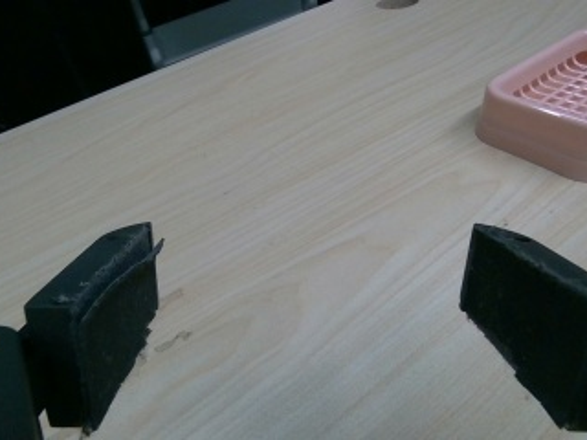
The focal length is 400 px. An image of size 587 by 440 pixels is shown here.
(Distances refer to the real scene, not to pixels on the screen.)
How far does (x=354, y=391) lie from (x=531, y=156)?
0.18 m

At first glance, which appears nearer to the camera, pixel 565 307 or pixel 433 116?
pixel 565 307

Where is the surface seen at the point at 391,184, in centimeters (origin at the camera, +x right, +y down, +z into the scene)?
(6.0, -2.2, 24.8)

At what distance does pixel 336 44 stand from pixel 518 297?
38.4 cm

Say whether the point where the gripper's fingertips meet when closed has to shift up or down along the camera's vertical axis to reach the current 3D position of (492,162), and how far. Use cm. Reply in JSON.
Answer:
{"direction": "up", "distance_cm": 4.3}

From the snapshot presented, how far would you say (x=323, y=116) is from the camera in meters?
0.32

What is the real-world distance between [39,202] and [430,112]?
0.30 meters

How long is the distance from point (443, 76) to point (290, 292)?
9.46 inches

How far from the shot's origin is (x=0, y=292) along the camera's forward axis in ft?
0.75

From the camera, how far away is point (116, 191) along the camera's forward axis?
0.933 ft

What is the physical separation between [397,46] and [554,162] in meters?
0.21

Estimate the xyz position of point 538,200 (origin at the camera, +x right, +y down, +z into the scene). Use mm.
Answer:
(133, -11, 222)

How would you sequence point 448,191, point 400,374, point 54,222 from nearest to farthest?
point 400,374, point 448,191, point 54,222

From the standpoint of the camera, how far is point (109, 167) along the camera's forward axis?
308mm

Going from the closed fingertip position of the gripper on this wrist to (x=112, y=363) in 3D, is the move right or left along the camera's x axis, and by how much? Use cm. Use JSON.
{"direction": "left", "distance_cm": 3.9}

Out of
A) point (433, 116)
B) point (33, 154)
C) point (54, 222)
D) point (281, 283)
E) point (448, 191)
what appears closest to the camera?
point (281, 283)

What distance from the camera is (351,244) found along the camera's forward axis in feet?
0.71

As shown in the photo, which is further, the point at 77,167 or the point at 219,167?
the point at 77,167

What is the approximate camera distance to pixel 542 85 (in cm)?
27.3

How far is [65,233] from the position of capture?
259 mm

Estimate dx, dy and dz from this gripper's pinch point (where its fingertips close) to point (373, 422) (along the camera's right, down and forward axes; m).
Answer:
(0.026, 0.070, 0.040)

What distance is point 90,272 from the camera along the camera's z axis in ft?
0.23

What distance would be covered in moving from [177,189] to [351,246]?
13.1 centimetres

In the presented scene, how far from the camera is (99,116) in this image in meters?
0.38

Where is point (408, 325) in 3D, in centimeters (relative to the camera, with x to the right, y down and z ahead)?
(5.1, 4.7, 18.0)

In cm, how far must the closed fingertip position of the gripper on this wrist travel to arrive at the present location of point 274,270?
10.2

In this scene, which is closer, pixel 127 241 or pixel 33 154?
pixel 127 241
